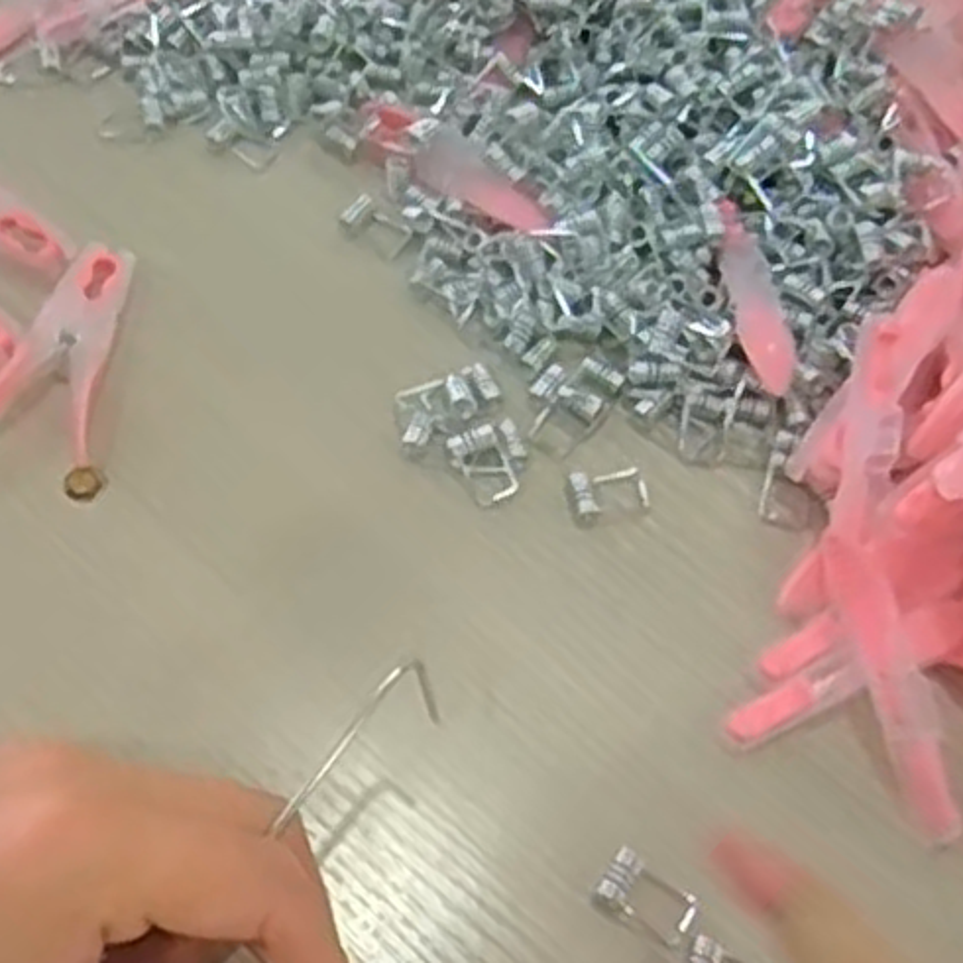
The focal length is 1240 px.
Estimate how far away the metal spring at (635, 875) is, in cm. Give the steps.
Edge pixels: (602, 872), (693, 934)
True size ≈ 2.6 cm
Apparent size = √((693 − 602)² + (934 − 872)²) = 110 px
Depth = focal length × true size / apparent size = 1240 × 2.6 / 110 = 29.3 cm
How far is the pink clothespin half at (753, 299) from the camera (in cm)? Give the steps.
Edge pixels: (720, 201), (784, 394)
True size ≈ 6.3 cm
Apparent size = √((784 − 720)² + (394 − 201)²) = 203 px
Depth = focal length × true size / apparent size = 1240 × 6.3 / 203 = 38.5 cm
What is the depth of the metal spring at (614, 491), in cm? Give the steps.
Edge pixels: (566, 496), (650, 496)
True size ≈ 2.4 cm
Apparent size = 650 − 566 = 84 px
Depth = focal length × true size / apparent size = 1240 × 2.4 / 84 = 35.4 cm
